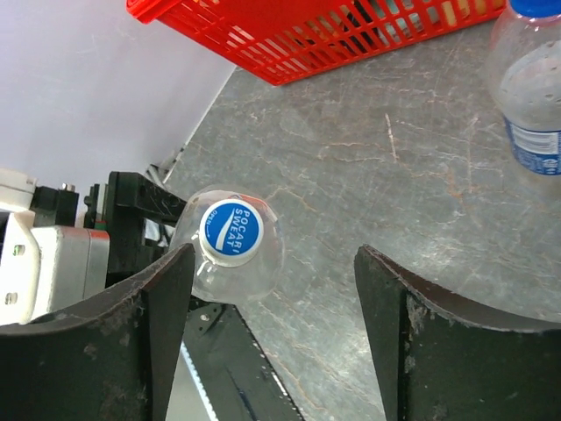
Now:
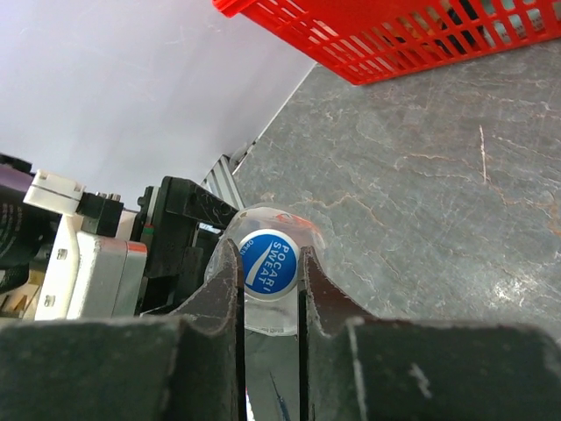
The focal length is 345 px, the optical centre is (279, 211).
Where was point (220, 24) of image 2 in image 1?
[134, 32]
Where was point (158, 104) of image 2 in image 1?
[74, 117]
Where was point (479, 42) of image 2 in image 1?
[375, 42]
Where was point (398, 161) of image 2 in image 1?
[321, 151]
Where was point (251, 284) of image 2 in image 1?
moved
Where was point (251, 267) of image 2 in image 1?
moved
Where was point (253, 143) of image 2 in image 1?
[181, 150]
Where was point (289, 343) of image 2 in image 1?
[241, 336]
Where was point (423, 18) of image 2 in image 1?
[328, 22]
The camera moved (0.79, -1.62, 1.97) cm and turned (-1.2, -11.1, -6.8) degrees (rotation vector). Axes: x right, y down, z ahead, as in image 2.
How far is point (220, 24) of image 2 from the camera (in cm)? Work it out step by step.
Same point in image 1: (134, 32)
Lens distortion: small
Corrected for the turn = (134, 32) rotated by (1.2, 11.1, 6.8) degrees = (227, 21)
Shift in x = 227 - 220 = 7 px, too small to triangulate
Depth by eye ≈ 60.2 cm
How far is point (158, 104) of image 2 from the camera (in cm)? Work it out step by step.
Same point in image 1: (74, 117)
Lens distortion: small
Corrected for the turn = (74, 117) rotated by (1.2, 11.1, 6.8) degrees = (166, 99)
Shift in x = 166 - 158 = 8 px, too small to triangulate
Depth by eye ≈ 66.3 cm
